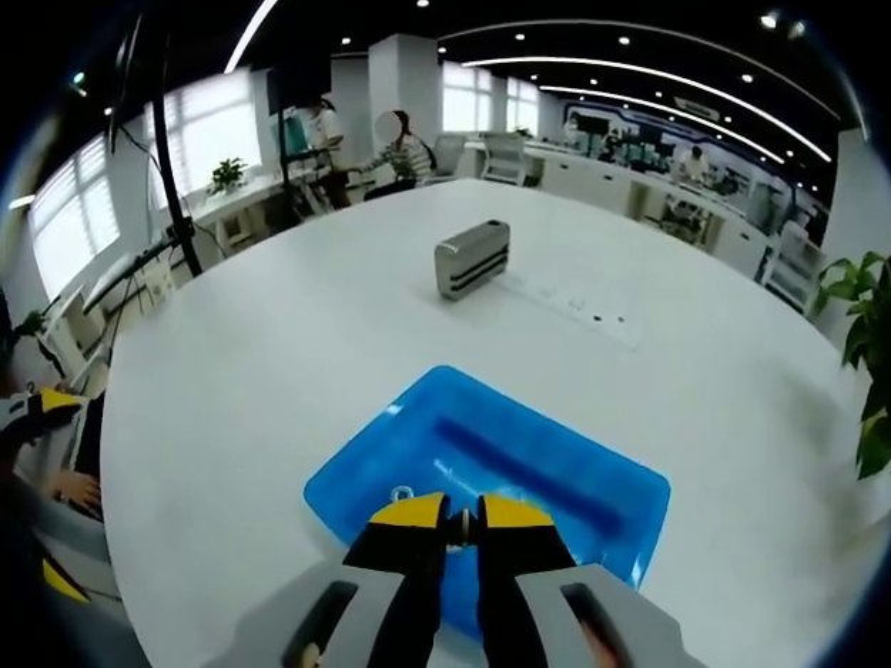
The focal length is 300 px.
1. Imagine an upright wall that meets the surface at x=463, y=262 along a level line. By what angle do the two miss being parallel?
Roughly 2 deg.
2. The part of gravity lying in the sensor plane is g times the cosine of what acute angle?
Roughly 39 deg.
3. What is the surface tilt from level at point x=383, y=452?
Roughly 87 deg.
